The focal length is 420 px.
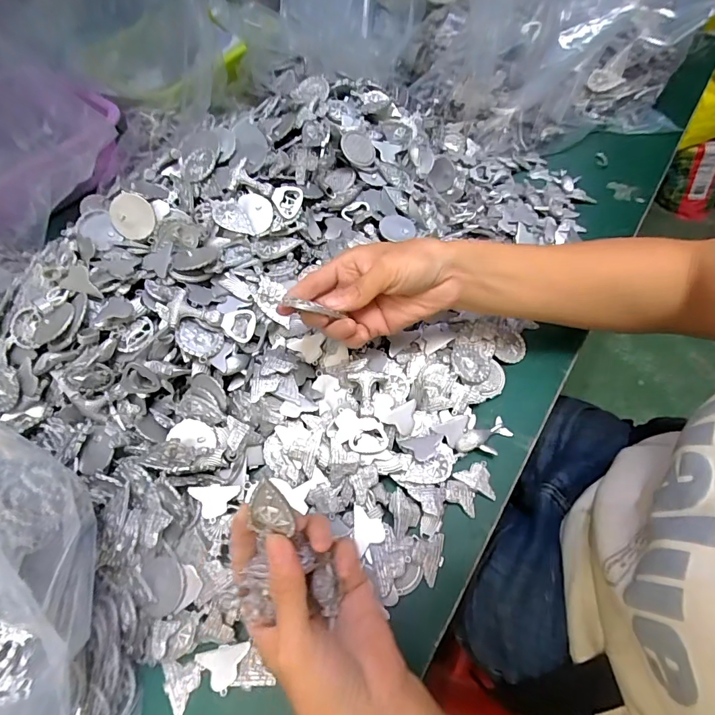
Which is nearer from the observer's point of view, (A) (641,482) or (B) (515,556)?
(A) (641,482)

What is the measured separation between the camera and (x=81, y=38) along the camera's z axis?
1.799 feet

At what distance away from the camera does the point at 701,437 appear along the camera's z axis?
0.239 m

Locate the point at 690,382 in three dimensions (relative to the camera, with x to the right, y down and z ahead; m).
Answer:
(0.918, 0.070, 1.166)

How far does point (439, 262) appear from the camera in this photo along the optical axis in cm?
30.9

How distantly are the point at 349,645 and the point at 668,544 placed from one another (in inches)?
7.00

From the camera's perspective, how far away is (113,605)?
29.0 cm

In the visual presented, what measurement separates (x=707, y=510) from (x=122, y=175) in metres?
0.658

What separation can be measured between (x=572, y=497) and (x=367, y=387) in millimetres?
258

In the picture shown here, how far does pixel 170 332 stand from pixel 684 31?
68.3 cm

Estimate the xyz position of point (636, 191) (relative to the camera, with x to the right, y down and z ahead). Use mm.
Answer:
(346, -205, 523)

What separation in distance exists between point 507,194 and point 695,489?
1.271 ft

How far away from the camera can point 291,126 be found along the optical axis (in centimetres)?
44.2

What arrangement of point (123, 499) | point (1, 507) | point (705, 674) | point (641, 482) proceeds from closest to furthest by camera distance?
point (705, 674) → point (1, 507) → point (123, 499) → point (641, 482)

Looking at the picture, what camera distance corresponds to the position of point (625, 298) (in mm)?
337

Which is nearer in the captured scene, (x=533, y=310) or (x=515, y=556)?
(x=533, y=310)

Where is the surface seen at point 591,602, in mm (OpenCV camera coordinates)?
(197, 206, 356)

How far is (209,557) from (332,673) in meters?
0.130

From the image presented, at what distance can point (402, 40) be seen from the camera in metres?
0.662

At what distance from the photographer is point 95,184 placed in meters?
0.523

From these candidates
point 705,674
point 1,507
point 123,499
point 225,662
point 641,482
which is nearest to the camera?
point 705,674

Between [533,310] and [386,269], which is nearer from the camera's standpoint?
[386,269]

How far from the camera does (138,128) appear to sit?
0.544 metres
